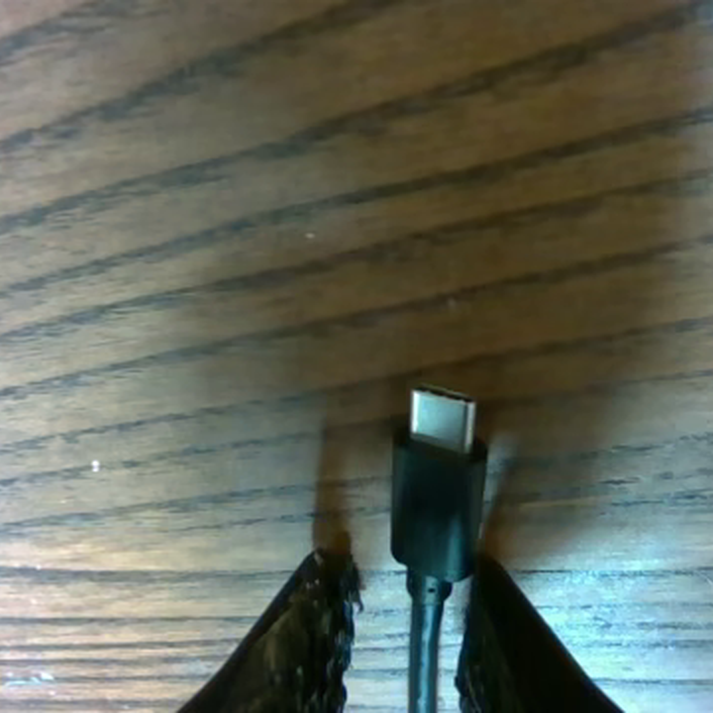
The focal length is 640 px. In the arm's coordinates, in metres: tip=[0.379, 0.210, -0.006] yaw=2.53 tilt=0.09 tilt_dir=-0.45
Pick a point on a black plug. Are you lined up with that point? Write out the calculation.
Black plug: pixel (442, 456)
Where the gripper would land: (414, 589)
Offset right in the image ≈ 0.003 m
Offset up in the image ≈ 0.025 m
Image right, in the arm's axes = (cos(yaw), sin(yaw)) = (cos(2.53), sin(2.53)) = (-0.819, 0.574)
Image up, in the arm's axes = (-sin(yaw), cos(yaw)) = (-0.574, -0.819)
Move = offset right · image right + offset up · image up = 0.003 · (-0.819, 0.574) + 0.025 · (-0.574, -0.819) = (-0.017, -0.019) m
New position = tip + move = (0.379, 0.210) + (-0.017, -0.019) = (0.362, 0.191) m
Distance to move = √((-0.017)² + (-0.019)²) = 0.025 m
Lined up (within 0.02 m)? 0.025 ≥ 0.02, so no
